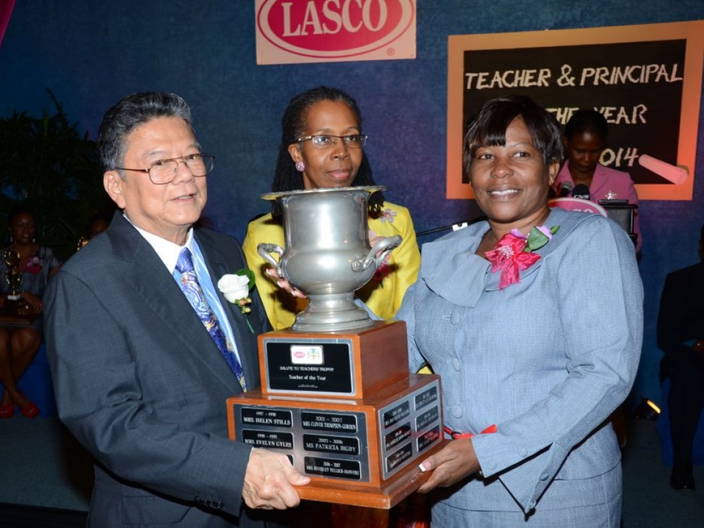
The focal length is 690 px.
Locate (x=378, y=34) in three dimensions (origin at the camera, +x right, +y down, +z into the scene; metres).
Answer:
(0.23, -2.00, 6.00)

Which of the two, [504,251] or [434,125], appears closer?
[504,251]

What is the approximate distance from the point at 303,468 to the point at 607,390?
73 cm

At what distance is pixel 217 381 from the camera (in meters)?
1.70

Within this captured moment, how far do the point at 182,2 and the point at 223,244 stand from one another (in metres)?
5.12

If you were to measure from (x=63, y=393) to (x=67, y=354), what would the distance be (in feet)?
0.30

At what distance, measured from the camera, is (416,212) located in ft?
20.2

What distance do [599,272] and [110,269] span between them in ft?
3.84

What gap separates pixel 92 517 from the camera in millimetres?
1734

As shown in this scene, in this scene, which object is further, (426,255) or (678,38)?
(678,38)

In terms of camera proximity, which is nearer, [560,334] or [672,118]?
[560,334]

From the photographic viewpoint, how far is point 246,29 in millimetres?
6339

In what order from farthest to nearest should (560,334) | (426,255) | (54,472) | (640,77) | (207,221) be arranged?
(207,221), (640,77), (54,472), (426,255), (560,334)

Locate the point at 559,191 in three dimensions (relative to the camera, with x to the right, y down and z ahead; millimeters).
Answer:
(1218, -424, 4051)

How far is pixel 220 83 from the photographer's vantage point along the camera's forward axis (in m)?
6.47

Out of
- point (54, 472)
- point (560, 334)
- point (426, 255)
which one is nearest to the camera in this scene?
point (560, 334)

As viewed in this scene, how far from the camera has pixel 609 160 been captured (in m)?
5.62

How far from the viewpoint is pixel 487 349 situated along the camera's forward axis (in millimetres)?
1722

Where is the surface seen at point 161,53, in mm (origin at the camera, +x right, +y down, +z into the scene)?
(-1833, -2026, 6594)

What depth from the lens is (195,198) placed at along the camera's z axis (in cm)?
178

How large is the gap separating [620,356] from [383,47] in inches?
192

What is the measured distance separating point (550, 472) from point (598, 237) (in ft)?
1.89

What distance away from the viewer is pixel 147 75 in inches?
263
